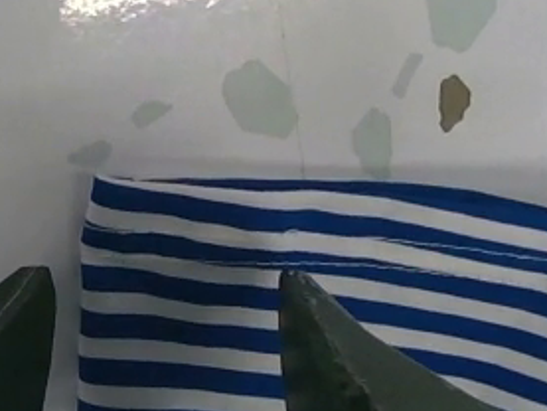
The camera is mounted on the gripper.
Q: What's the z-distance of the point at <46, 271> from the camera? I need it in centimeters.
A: 13.7 centimeters.
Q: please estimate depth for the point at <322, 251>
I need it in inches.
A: 6.5 inches.
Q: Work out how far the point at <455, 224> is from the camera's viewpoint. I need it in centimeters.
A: 17.1 centimeters.
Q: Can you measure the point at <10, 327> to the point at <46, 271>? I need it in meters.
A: 0.028 meters.
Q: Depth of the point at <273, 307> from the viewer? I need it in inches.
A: 6.5 inches.
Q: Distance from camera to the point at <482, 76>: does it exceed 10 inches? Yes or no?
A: No.
